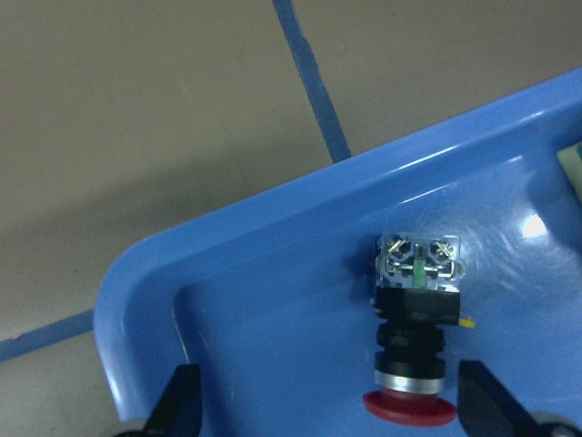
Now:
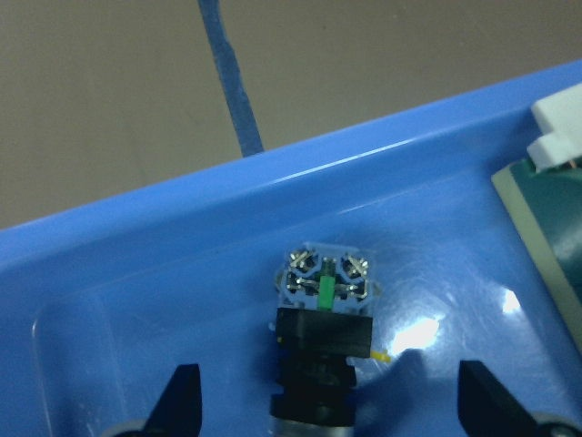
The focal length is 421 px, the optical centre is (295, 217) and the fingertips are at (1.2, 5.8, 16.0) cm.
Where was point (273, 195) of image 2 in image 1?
[365, 191]
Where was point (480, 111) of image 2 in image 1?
[551, 100]
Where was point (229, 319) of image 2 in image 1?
[331, 291]
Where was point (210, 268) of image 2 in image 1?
[311, 250]
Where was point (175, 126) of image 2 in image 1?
[264, 124]
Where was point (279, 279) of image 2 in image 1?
[379, 264]
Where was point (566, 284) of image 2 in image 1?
out of view
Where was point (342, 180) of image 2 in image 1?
[424, 171]
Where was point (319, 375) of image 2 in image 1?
[414, 339]
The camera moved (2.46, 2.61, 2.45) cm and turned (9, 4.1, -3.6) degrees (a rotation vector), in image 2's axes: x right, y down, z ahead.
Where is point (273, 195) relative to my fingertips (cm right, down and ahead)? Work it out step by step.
In image 1: (365, 191)
Lens distortion: small
With the camera's turn undone = (365, 191) rotated by (-9, -4.1, 3.6) degrees = (334, 261)
Parallax in y = 261 - 195 = 66 px
Pixels from centre = 261 - 217 = 44 px
Depth = (focal length * move down - pixels from centre * move ahead) / parallax = (421 * 2.61 - 44 * 2.45) / 66 = (1098.81 - 107.8) / 66 = 991.01 / 66 = 15.0 cm
Right of the camera = (x - centre x) * depth / focal length = (273 - 295) * 15.0 / 421 = -0.8 cm
Down from the camera = (y - centre y) * depth / focal length = (195 - 217) * 15.0 / 421 = -0.8 cm
Offset = (right, down, depth) - fingertips = (-0.8, -0.8, 15.0) - (1.2, 5.8, 16.0) = (-2.0, -6.6, -1.0) cm
Between the fingers? no
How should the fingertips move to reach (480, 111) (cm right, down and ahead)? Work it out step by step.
In image 1: (551, 100)
Lens distortion: small
With the camera's turn undone = (551, 100) rotated by (-9, -4.1, 3.6) degrees = (510, 186)
Parallax in y = 186 - 111 = 75 px
Pixels from centre = 186 - 217 = -31 px
Depth = (focal length * move down - pixels from centre * move ahead) / parallax = (421 * 2.61 - (-31) * 2.45) / 75 = (1098.81 - (-75.95)) / 75 = 1174.76 / 75 = 15.7 cm
Right of the camera = (x - centre x) * depth / focal length = (480 - 295) * 15.7 / 421 = 6.9 cm
Down from the camera = (y - centre y) * depth / focal length = (111 - 217) * 15.7 / 421 = -4.0 cm
Offset = (right, down, depth) - fingertips = (6.9, -4.0, 15.7) - (1.2, 5.8, 16.0) = (5.7, -9.8, -0.3) cm
Between the fingers? no
